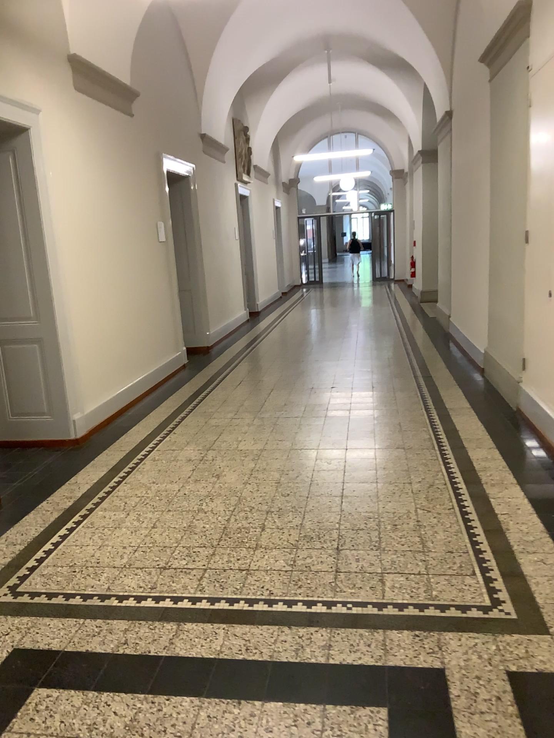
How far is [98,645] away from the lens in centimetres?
232

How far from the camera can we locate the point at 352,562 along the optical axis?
2.82 meters

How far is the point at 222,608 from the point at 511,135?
4.17 meters

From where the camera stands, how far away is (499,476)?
144 inches

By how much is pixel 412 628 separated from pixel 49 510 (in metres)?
2.24

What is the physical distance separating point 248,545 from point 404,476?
1202 mm

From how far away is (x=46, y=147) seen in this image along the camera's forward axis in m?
4.57

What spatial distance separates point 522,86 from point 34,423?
4.49 m

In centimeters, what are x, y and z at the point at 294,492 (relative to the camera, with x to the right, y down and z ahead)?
(10, 75, 362)

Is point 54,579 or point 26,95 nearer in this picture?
point 54,579

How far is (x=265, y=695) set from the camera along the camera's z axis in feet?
6.63

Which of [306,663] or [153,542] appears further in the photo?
[153,542]

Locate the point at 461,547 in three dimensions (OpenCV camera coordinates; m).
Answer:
(0.86, 0.85, 2.89)

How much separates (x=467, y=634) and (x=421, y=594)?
298mm

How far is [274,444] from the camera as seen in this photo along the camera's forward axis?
4492 mm

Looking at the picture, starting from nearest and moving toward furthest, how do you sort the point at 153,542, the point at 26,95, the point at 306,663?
the point at 306,663, the point at 153,542, the point at 26,95

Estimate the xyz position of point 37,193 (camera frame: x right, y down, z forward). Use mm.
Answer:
(-1740, -1257, 4438)

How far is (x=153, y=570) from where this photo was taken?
9.32ft

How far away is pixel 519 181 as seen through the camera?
4578mm

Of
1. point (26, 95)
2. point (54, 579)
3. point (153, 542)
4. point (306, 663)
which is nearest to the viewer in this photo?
point (306, 663)

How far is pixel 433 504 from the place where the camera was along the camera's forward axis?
11.0ft

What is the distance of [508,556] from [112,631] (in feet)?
5.72
